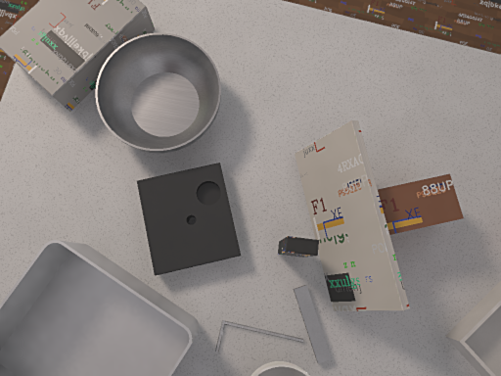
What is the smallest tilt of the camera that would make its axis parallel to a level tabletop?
About 80 deg
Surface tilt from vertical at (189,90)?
About 89 deg
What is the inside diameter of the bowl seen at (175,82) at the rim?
About 11 centimetres
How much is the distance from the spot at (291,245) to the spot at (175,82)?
About 22 centimetres
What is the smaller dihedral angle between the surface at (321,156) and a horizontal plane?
About 63 deg
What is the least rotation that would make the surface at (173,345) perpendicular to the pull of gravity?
About 0 deg
